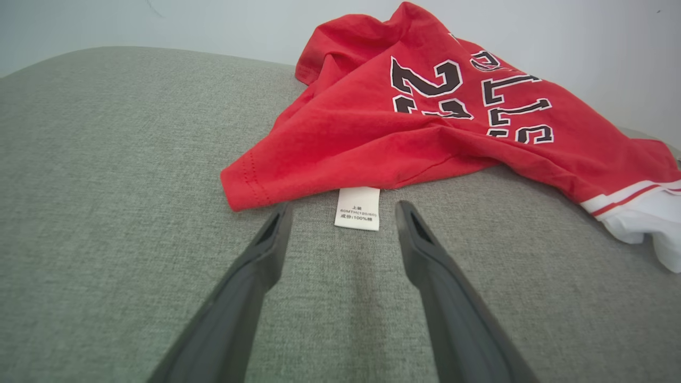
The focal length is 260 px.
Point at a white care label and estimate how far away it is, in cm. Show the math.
Pixel: (359, 208)
Endpoints: (337, 205), (378, 210)
Size in pixels = sqrt((378 - 337)^2 + (210 - 205)^2) = 41 px
Actual size: about 2.4 cm
Depth = focal length * actual size / size in pixels = 260 * 2.4 / 41 = 15.2 cm
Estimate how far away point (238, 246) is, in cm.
12.6
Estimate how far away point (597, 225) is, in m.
0.179
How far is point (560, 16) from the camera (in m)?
0.453
